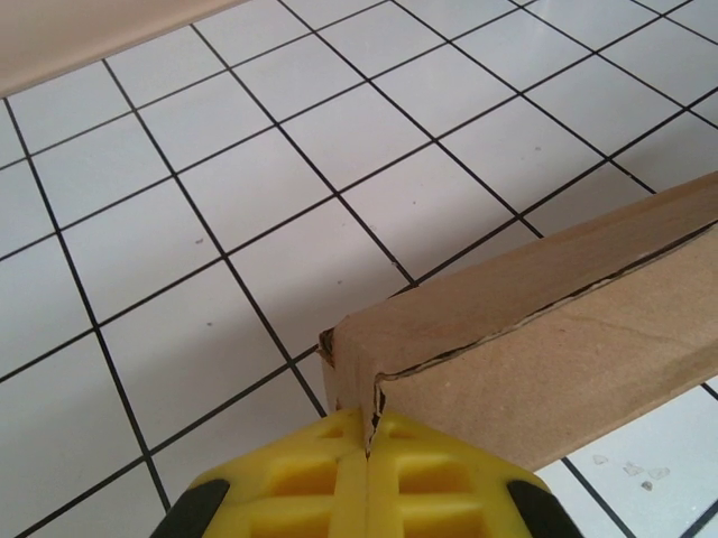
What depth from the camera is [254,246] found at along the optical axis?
333 millimetres

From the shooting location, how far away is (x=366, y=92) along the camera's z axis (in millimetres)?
413

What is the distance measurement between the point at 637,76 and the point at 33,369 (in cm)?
54.7

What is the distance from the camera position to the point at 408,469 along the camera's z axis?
7.1cm

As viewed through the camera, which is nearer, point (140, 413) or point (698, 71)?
point (140, 413)

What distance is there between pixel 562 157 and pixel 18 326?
43.1 cm

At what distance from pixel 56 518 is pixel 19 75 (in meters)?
0.44

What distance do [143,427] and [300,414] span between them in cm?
9.7

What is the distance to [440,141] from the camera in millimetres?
377

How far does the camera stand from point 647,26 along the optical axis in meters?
0.44

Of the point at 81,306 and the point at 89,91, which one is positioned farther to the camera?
the point at 89,91

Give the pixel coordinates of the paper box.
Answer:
(539,348)

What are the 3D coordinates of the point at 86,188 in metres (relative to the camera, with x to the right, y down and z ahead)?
(-0.227, -0.070, 0.370)

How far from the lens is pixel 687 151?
359 millimetres

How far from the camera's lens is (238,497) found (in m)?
0.06

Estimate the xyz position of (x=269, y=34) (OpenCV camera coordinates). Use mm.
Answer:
(-92, -251, 466)

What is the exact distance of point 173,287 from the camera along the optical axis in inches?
12.52

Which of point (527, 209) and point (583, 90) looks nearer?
point (527, 209)
